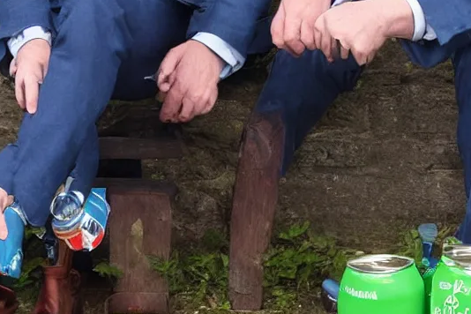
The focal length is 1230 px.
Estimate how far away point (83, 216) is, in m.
3.186
